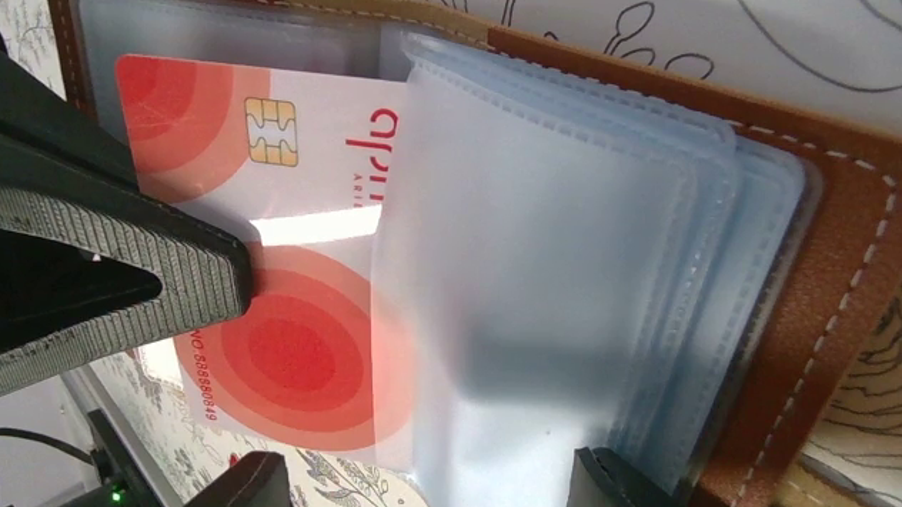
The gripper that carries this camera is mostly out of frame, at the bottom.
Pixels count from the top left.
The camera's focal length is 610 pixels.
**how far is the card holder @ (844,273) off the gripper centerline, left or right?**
42 mm right

